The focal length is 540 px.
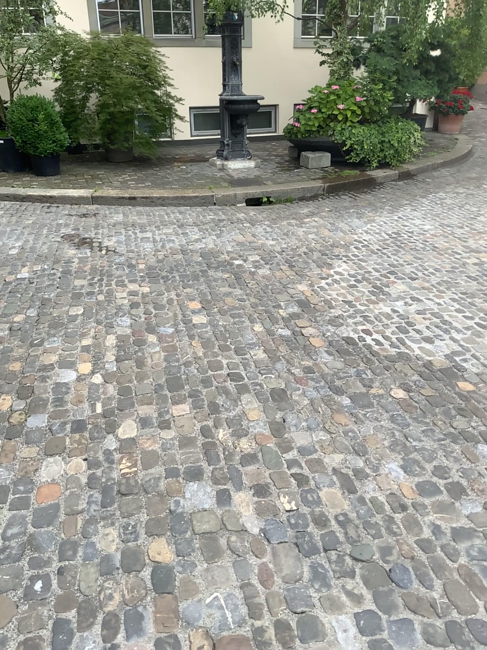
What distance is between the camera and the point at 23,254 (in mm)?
4891

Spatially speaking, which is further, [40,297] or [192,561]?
[40,297]

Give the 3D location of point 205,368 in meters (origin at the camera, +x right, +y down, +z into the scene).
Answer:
(-0.21, 0.28, 3.05)

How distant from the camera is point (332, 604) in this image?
1.71 meters

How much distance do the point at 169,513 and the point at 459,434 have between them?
4.52 feet

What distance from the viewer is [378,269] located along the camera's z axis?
14.9 feet

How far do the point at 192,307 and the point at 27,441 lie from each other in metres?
1.66

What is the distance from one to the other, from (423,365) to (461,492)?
40.9 inches

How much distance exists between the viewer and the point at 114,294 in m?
3.99

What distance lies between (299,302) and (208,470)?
1886 mm

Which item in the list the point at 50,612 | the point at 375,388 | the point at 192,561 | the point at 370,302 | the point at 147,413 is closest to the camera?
the point at 50,612

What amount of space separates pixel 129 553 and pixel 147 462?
482 millimetres

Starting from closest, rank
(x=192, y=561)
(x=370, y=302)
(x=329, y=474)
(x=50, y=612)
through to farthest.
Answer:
(x=50, y=612) < (x=192, y=561) < (x=329, y=474) < (x=370, y=302)

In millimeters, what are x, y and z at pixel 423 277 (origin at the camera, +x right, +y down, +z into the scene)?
(1471, -334, 4383)

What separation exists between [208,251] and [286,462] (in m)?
2.96

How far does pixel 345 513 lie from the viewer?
2055 mm

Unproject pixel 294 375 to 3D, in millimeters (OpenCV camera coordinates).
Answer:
(285, 319, 2973)

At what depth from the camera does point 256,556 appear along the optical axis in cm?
187

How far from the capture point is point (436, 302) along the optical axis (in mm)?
3910

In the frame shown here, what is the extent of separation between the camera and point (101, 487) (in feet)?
7.06

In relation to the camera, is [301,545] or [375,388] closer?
[301,545]

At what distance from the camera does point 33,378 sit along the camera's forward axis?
2889 mm

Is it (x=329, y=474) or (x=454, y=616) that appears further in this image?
(x=329, y=474)
